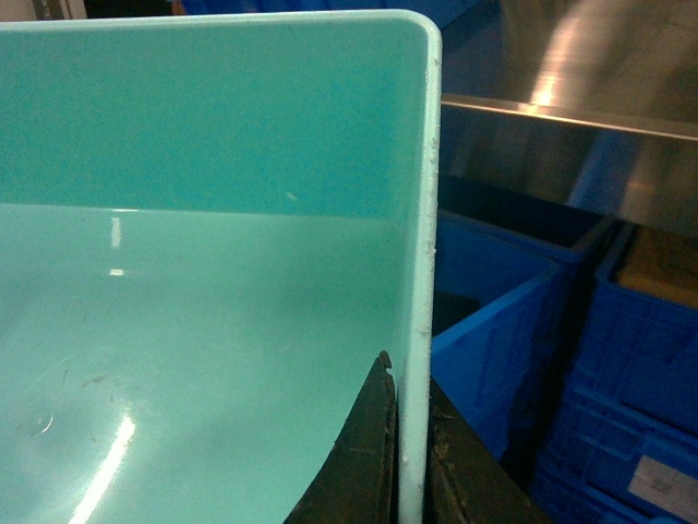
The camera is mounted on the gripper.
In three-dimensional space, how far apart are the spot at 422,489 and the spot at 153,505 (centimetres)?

approx. 12.8 cm

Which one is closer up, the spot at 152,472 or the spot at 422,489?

the spot at 422,489

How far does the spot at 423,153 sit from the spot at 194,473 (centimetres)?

approx. 13.8 cm

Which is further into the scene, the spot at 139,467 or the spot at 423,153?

the spot at 139,467

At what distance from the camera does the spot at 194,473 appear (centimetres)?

approx. 15.8 cm

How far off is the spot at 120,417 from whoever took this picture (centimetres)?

approx. 17.1 cm

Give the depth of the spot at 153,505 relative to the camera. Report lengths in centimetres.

approx. 15.5 cm

